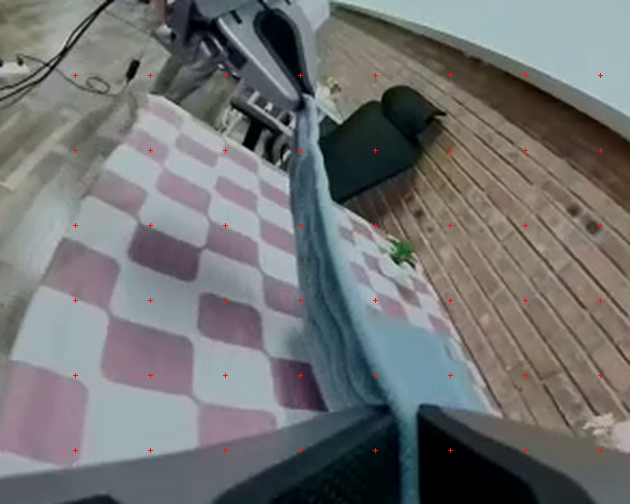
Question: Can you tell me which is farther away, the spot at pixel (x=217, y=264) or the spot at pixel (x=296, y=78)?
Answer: The spot at pixel (x=217, y=264).

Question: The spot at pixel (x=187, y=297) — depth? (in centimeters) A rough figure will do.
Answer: About 38 cm.

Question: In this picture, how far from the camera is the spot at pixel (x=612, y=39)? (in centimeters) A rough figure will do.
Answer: About 53 cm.

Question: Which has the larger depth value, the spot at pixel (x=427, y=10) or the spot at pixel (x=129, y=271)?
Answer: The spot at pixel (x=427, y=10).

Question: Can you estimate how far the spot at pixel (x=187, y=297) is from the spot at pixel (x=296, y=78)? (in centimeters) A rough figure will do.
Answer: About 26 cm.

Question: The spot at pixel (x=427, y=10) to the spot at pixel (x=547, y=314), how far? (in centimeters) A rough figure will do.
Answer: About 166 cm.

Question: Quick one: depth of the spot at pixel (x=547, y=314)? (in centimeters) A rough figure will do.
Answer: About 60 cm.

